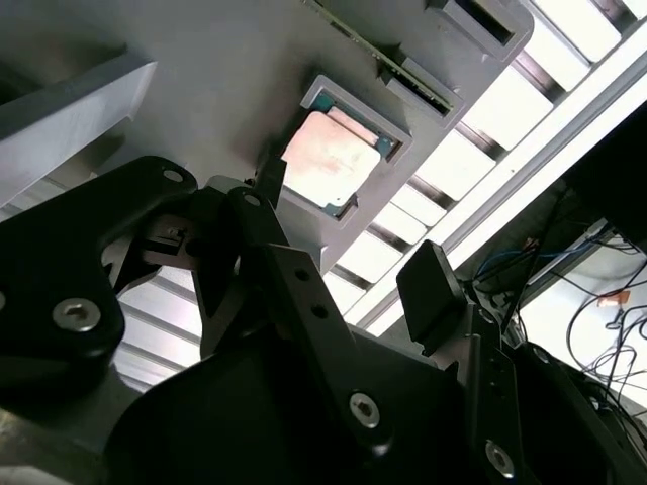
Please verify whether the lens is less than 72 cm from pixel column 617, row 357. No.
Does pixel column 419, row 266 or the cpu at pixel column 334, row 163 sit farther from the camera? The cpu at pixel column 334, row 163.
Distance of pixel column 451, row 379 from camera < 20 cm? Yes.
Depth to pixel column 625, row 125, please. 97.9 cm.
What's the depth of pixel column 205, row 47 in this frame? 18.8 cm.
